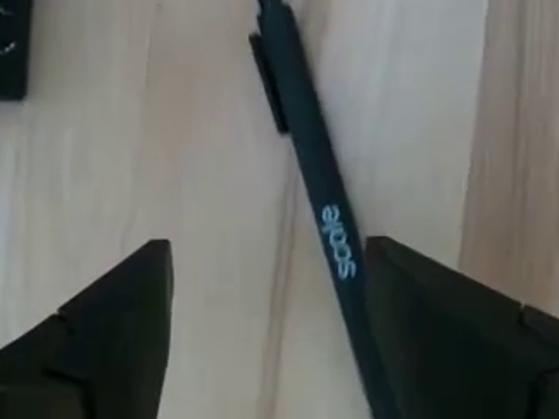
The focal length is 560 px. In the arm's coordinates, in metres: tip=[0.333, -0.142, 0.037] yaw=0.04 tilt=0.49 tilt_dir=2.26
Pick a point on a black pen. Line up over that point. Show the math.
Black pen: pixel (307, 171)
Going straight down, the gripper lands at: (301, 235)
Offset right in the image ≈ 0.002 m
Offset up in the image ≈ 0.018 m
Image right, in the arm's axes = (cos(yaw), sin(yaw)) = (cos(0.04), sin(0.04)) = (0.999, 0.040)
Image up, in the arm's axes = (-sin(yaw), cos(yaw)) = (-0.040, 0.999)
Move = offset right × image right + offset up × image up = 0.002 × (0.999, 0.040) + 0.018 × (-0.040, 0.999) = (0.001, 0.018) m
New position = tip + move = (0.333, -0.142) + (0.001, 0.018) = (0.334, -0.124) m
Length of the move = √(0.001² + 0.018²) = 0.018 m
Lined up to begin with (within 0.02 m)? 0.018 < 0.02, so yes
